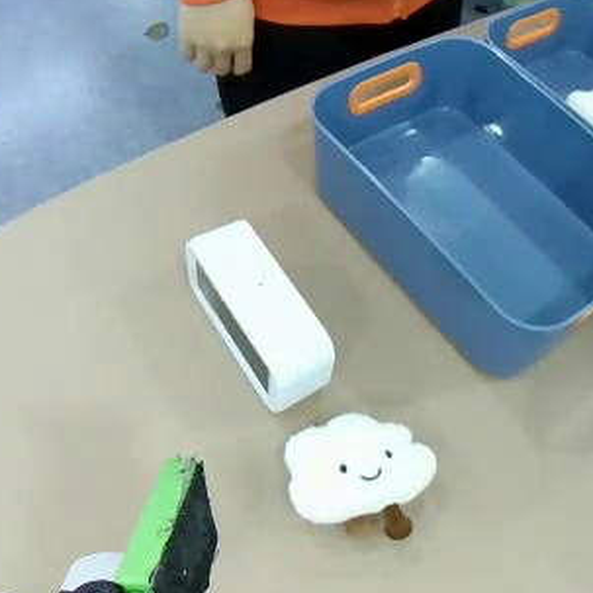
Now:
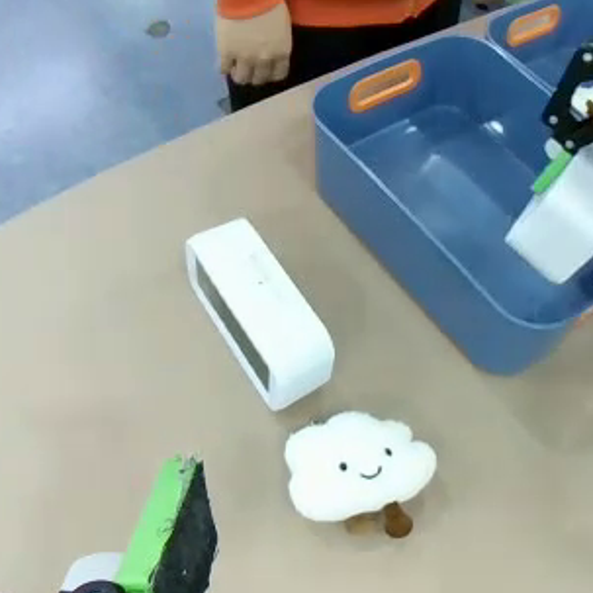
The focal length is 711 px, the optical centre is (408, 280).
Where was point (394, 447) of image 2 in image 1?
[394, 449]
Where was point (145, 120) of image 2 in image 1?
[144, 122]
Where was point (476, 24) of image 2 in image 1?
[476, 27]
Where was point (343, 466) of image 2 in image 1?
[343, 468]
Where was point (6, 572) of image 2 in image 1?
[6, 574]
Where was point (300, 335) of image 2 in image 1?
[300, 337]
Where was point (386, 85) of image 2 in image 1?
[386, 87]
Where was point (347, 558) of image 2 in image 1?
[347, 560]
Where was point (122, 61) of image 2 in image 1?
[121, 63]
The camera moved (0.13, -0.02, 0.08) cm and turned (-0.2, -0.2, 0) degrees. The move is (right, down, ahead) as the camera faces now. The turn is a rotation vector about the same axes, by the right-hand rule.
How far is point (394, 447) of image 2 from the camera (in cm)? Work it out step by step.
Same point in image 1: (394, 449)
Lens distortion: small
With the camera's turn undone = (394, 449) rotated by (0.2, 0.2, 0) degrees = (396, 446)
Parallax in x = 396 - 394 = 2 px, too small to triangulate
Depth ≈ 46.4 cm
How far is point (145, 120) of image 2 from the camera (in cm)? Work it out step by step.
Same point in image 1: (144, 122)
Lens distortion: too large to triangulate
Depth ≈ 181.5 cm
